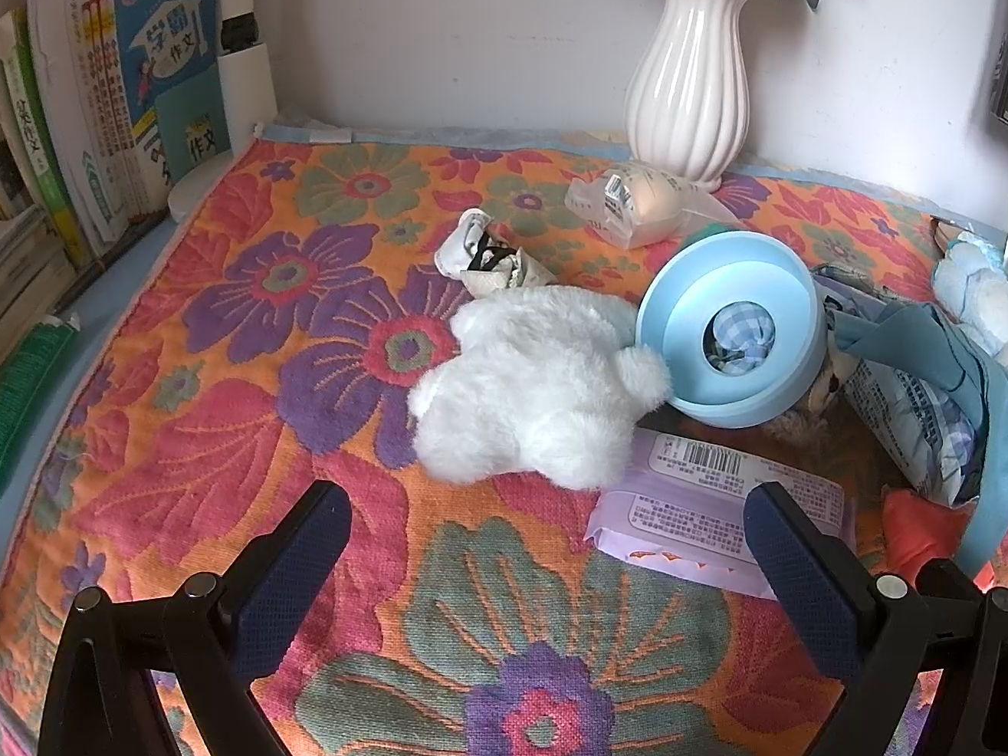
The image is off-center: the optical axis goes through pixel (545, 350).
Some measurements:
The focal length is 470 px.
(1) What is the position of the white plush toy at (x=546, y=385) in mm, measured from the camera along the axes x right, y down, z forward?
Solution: (1, 10, 126)
